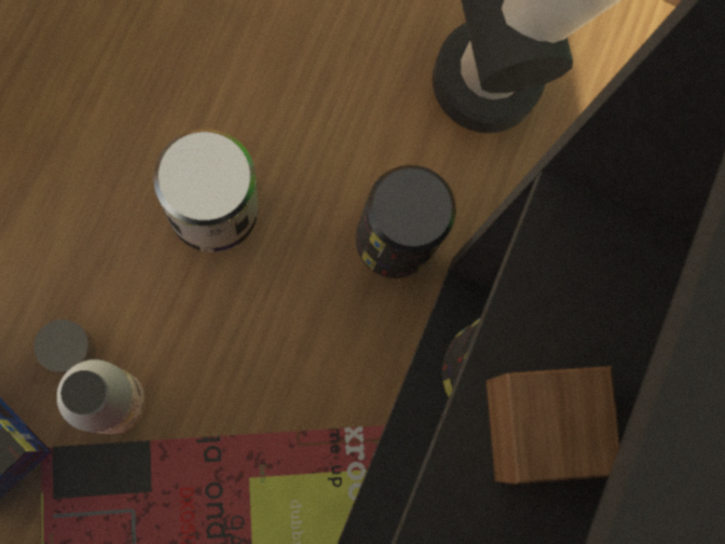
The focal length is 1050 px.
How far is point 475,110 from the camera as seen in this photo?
87.1 cm

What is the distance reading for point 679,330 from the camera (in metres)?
0.23

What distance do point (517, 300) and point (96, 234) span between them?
0.44m

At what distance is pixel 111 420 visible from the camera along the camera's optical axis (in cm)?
74.4

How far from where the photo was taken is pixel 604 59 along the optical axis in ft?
3.04

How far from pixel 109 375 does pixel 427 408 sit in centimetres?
25.7

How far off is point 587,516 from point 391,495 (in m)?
0.32

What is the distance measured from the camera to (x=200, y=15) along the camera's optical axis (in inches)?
35.55

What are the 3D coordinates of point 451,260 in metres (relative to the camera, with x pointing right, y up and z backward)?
(0.075, 0.010, -0.881)

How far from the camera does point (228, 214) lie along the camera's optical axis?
30.07 inches

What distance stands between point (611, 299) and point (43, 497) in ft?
1.63

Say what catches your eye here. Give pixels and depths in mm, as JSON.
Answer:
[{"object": "block", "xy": [553, 424], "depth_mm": 487}, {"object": "can", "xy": [207, 189], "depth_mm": 765}, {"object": "cylinder", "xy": [63, 345], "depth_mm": 811}, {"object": "bottle", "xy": [100, 397], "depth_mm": 712}]

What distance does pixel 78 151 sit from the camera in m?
0.87

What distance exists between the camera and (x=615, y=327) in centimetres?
55.0

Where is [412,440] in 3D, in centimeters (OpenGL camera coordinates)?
(4.0, -13.6, -84.2)
